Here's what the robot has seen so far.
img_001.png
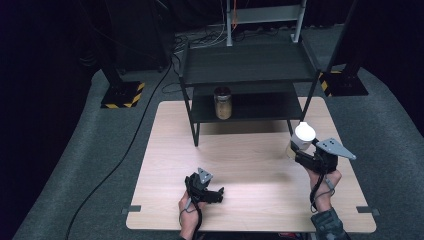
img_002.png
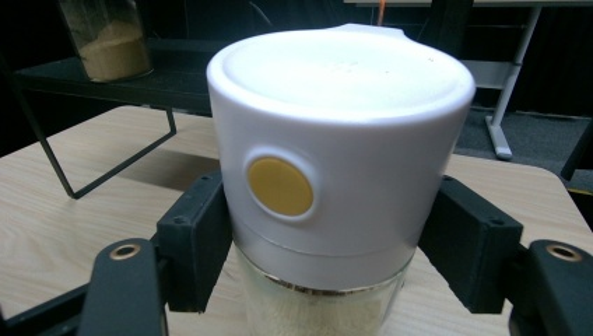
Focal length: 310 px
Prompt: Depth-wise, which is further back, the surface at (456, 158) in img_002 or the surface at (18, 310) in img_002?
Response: the surface at (456, 158) in img_002

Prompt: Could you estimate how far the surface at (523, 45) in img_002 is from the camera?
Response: 149.6 cm

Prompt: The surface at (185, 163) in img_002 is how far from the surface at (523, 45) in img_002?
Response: 177.2 cm

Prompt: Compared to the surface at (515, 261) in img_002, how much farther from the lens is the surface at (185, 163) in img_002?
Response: 37.2 cm

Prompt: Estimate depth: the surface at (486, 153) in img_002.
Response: 155.7 cm

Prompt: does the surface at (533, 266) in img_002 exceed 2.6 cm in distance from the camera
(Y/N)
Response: Y

